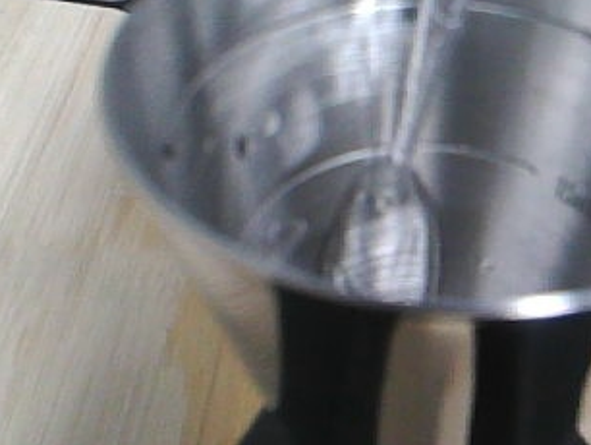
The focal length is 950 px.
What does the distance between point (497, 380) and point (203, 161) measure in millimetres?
47

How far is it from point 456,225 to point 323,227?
0.03 m

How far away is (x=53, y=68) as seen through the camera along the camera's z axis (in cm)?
26.1

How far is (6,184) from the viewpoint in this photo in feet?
0.77

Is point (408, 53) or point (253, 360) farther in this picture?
point (408, 53)

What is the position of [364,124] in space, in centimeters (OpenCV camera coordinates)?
(0.9, -1.3, 12.6)

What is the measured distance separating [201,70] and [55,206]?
5.07 inches

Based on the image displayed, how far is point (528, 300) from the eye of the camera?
64 mm

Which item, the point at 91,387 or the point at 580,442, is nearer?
the point at 580,442

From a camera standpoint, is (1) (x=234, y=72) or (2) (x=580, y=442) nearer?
(2) (x=580, y=442)

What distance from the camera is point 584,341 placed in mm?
68

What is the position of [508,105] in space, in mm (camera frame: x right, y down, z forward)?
(29, -16, 127)

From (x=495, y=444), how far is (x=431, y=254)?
0.145ft

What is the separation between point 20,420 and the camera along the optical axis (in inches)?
7.52

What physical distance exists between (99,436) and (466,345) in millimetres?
135

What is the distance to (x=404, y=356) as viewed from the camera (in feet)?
0.23

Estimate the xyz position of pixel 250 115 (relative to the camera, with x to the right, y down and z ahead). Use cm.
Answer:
(-0.5, -1.3, 11.6)

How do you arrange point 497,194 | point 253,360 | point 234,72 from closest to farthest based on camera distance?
point 253,360 < point 234,72 < point 497,194

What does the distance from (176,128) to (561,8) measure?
0.165ft

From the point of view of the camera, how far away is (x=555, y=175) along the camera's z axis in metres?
0.13

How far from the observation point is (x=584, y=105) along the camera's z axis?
12.0cm

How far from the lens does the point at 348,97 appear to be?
0.406ft

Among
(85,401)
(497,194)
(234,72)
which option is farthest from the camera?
(85,401)
